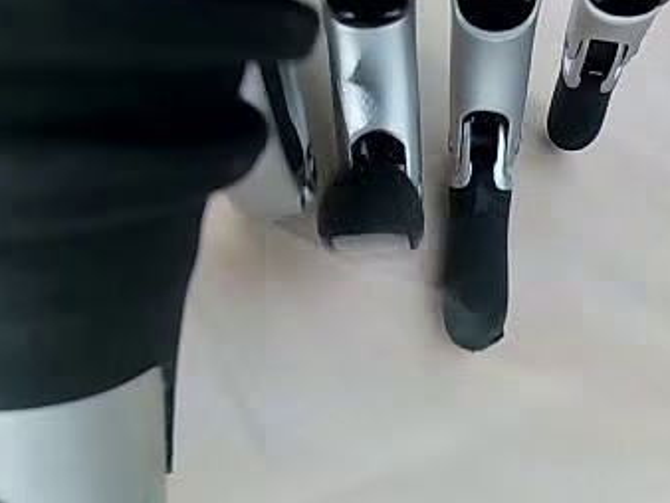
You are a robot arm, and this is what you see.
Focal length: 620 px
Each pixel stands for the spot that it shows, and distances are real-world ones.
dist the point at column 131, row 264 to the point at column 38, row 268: 0.7 cm
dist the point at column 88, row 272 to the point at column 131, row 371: 1.3 cm
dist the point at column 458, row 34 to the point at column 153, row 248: 10.3 cm
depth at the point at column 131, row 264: 5.0 cm
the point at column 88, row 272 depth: 4.8 cm
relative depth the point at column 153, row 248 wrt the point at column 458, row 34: -8.3 cm
